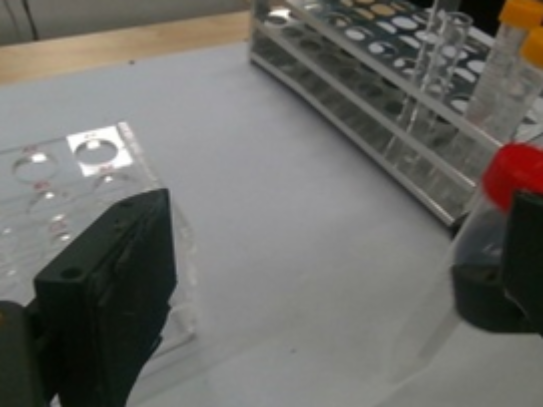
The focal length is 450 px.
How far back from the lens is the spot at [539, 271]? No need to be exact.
Around 82 millimetres.
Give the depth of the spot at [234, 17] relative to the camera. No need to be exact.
Maybe 517 millimetres.
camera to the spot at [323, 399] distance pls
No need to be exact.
The camera is 200 millimetres from the spot at [323, 399].
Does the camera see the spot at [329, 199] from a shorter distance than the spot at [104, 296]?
No
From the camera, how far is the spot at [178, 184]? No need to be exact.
That's 288 millimetres.
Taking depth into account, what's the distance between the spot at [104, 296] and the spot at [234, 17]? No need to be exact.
They're about 501 millimetres apart.
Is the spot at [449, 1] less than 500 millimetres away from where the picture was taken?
Yes
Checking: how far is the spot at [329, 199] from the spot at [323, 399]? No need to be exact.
Just about 132 millimetres.
